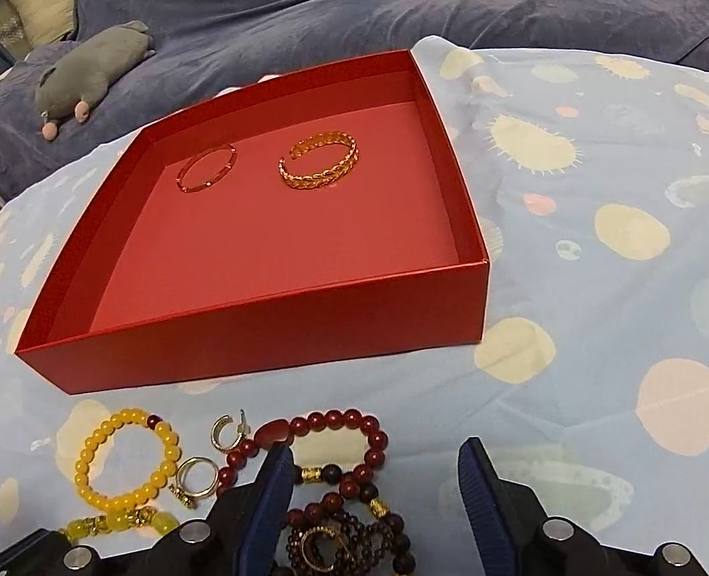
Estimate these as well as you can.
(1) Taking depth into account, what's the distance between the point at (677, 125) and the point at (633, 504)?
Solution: 0.308 metres
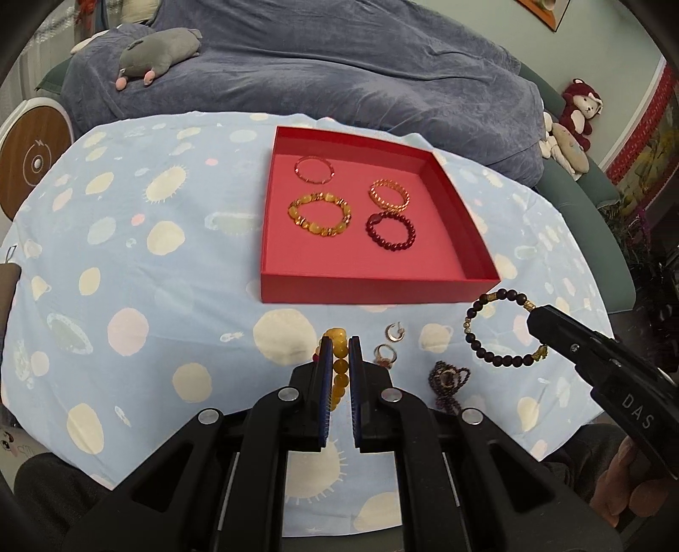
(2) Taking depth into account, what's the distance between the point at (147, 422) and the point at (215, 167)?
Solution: 0.305 metres
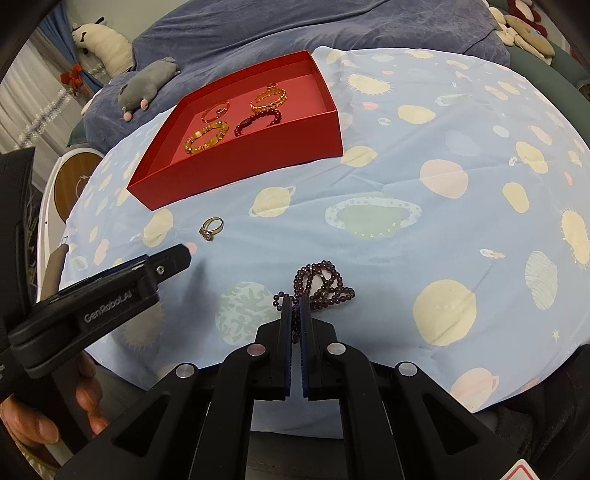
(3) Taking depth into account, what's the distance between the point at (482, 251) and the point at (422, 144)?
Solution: 0.116 metres
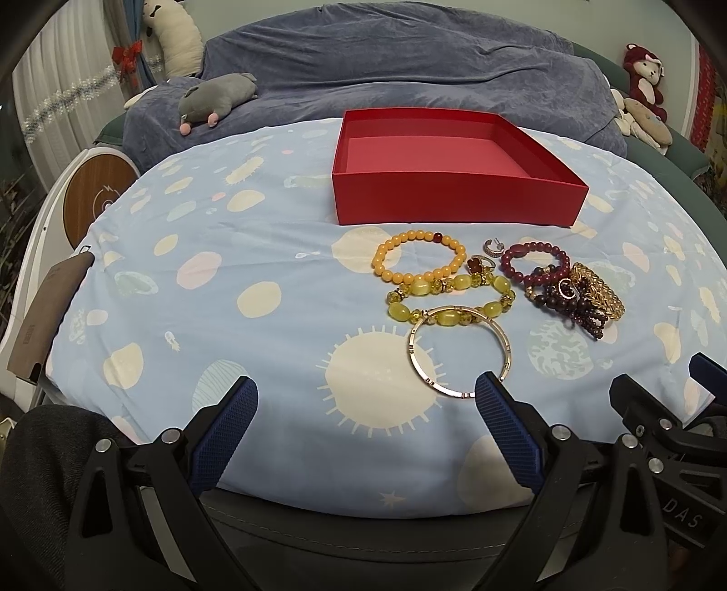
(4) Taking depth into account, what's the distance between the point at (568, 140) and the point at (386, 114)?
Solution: 0.435 metres
